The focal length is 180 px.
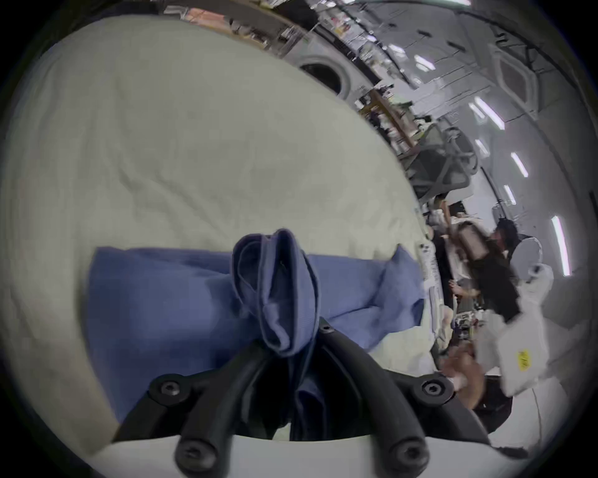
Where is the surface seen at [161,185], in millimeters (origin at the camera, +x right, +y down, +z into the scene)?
(-106, -42, 105)

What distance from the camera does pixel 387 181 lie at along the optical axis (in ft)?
1.694

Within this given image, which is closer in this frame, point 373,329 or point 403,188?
point 373,329

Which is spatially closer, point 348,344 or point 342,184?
point 348,344

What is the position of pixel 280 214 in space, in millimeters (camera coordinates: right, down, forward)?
(-19, -25, 174)

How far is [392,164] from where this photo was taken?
0.740m

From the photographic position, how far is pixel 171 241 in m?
0.101

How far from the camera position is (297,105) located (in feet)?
1.005

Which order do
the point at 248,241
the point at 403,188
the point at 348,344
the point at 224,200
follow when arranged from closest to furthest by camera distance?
1. the point at 348,344
2. the point at 248,241
3. the point at 224,200
4. the point at 403,188

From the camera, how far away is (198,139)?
137mm

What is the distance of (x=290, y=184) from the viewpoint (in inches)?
7.83

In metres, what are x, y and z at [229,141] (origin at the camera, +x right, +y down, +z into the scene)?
(-0.075, -0.105, 0.161)

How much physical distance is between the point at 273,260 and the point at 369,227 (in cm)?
25.7

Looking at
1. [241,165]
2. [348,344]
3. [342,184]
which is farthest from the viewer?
[342,184]

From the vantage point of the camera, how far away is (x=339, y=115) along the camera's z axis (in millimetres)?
486

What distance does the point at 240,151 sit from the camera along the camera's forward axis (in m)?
0.167

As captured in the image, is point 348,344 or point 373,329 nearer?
point 348,344

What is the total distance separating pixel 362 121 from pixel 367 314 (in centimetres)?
92.8

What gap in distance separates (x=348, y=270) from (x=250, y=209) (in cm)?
12.1

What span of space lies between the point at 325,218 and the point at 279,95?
0.280 metres

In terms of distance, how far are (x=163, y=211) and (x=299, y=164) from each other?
0.177 metres

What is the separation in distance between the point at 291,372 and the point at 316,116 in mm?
442

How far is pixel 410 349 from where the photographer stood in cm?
28.5
